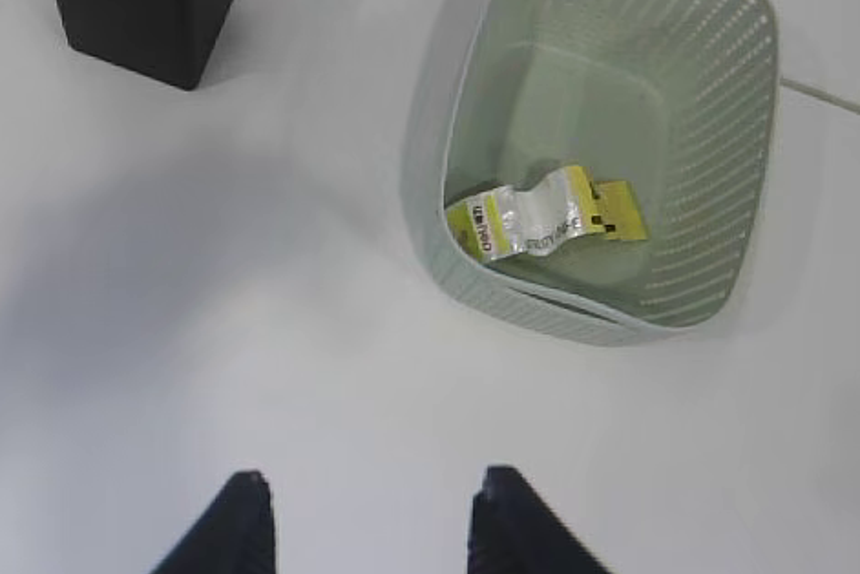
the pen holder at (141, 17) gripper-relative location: left 106 millimetres / up 19 millimetres / forward 370 millimetres
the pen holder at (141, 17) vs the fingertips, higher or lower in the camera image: higher
